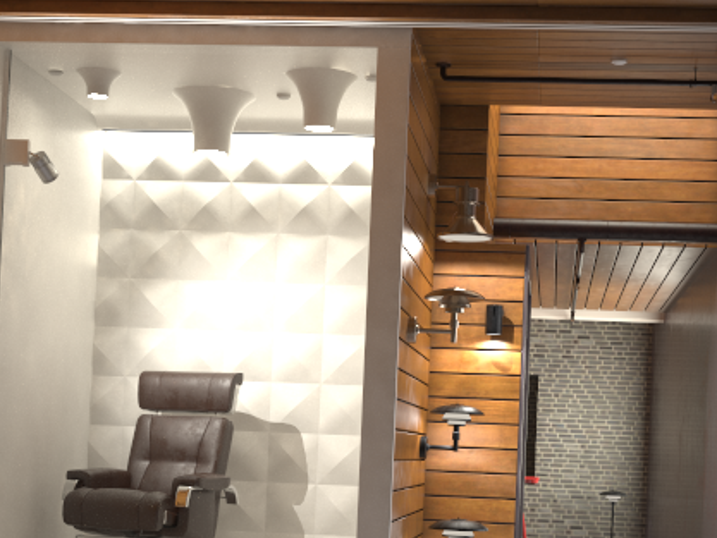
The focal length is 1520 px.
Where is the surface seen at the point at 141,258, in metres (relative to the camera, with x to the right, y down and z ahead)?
(-1.20, -0.05, 8.49)

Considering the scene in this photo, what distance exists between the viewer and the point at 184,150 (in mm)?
8555

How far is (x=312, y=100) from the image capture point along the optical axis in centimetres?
723

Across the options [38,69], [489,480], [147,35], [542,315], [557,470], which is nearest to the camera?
[147,35]

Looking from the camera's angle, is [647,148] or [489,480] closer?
[489,480]

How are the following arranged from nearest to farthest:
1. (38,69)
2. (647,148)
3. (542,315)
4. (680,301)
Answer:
(38,69) → (647,148) → (680,301) → (542,315)

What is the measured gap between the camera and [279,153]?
8.49 metres

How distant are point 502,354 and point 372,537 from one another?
79.2 inches

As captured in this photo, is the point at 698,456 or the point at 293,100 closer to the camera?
the point at 293,100

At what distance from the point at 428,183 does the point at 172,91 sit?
137 centimetres

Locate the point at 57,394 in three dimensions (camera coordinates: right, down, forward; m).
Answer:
(-1.55, 0.65, 7.88)

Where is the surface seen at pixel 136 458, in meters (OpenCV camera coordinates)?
(-1.15, 0.99, 7.92)

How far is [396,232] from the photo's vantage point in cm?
664

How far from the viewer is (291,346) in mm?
8333

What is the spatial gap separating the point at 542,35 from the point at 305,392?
245 cm

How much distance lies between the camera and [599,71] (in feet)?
24.7

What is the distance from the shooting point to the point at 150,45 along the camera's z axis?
6.92 m

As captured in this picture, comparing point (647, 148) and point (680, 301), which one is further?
point (680, 301)

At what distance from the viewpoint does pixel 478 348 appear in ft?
27.1

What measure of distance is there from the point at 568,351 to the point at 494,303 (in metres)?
7.86

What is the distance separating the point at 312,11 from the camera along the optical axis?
6637 mm

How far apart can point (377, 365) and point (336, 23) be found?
1.49 m

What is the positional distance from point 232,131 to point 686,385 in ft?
15.4
